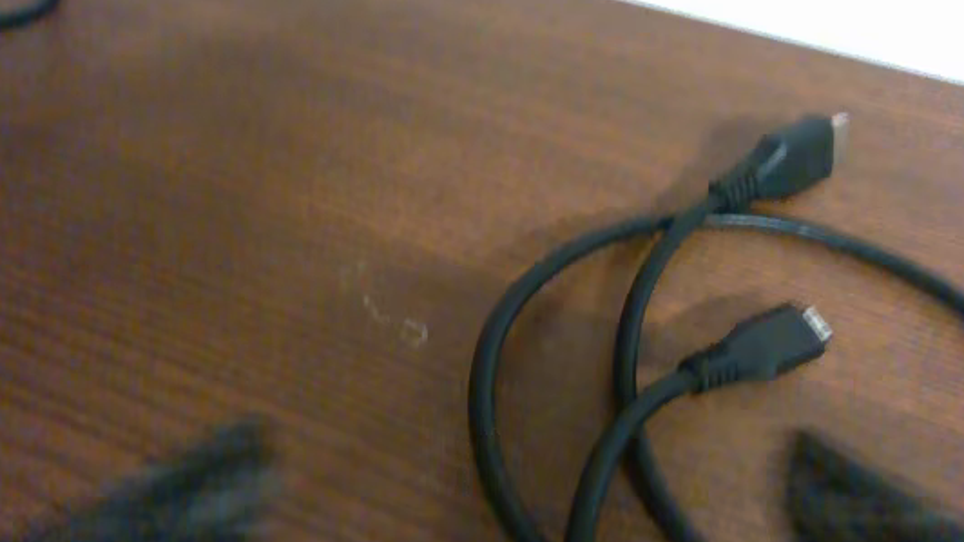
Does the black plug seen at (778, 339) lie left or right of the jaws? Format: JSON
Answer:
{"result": "right"}
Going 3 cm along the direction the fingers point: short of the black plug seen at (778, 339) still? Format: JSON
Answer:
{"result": true}
